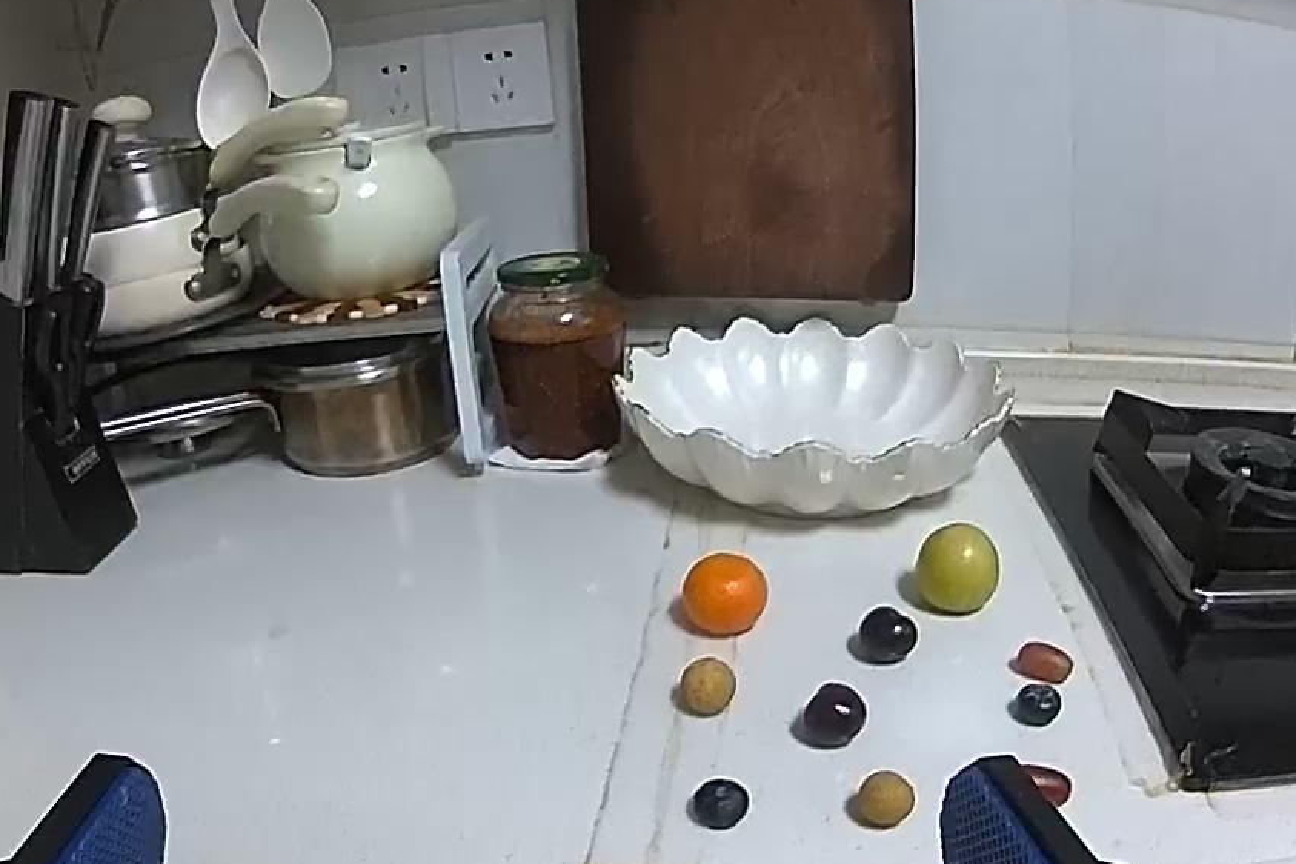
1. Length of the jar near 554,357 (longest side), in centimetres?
15.8
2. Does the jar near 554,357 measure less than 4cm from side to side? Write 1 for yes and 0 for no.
0
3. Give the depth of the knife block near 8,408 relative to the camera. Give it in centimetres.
55.1
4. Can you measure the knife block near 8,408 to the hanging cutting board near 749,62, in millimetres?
596
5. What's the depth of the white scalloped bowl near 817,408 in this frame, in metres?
0.740
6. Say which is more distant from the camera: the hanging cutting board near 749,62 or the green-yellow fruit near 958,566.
hanging cutting board
